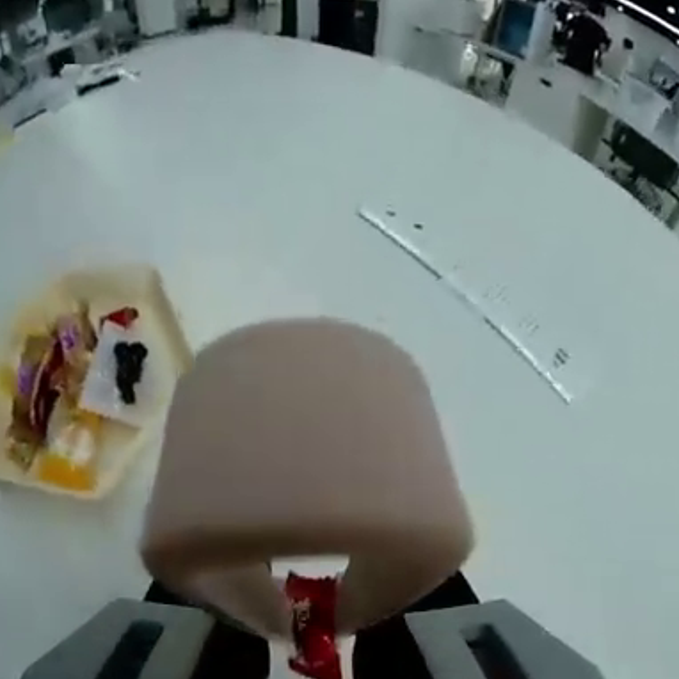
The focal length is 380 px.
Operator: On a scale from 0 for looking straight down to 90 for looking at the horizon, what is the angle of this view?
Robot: about 35 degrees
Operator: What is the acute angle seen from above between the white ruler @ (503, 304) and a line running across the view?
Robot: about 50 degrees
